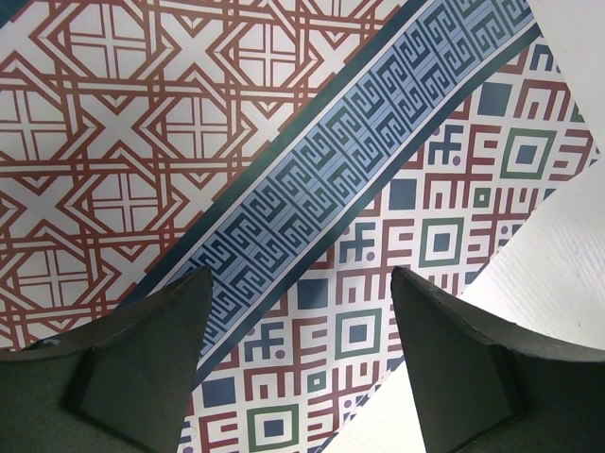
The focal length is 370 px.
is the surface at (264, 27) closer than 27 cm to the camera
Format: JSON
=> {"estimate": true}
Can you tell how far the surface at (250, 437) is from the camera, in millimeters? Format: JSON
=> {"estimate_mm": 179}
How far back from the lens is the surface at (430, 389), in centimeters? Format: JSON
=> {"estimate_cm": 10.4}
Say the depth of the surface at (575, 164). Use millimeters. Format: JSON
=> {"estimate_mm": 200}
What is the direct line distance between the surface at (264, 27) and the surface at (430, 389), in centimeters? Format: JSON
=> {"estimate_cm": 13.3}
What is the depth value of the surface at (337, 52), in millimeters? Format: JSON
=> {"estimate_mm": 145}
